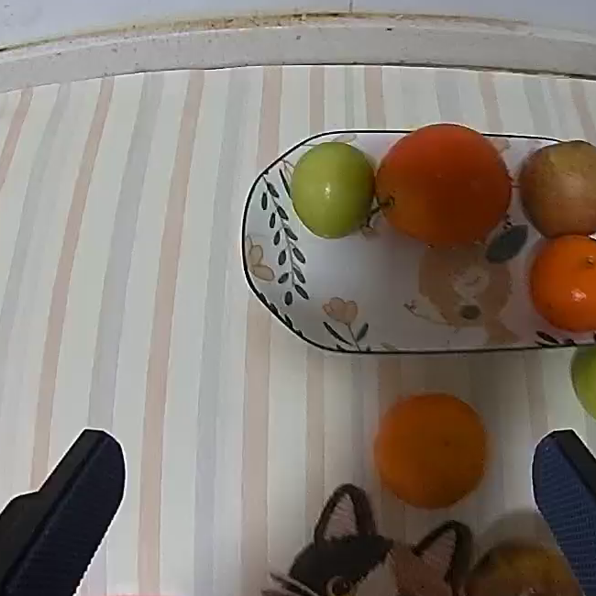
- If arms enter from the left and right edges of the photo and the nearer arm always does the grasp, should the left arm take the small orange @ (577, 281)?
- No.
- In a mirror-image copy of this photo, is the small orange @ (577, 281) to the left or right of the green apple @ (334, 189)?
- Left.
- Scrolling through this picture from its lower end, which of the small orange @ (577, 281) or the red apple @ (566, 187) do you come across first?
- The small orange.
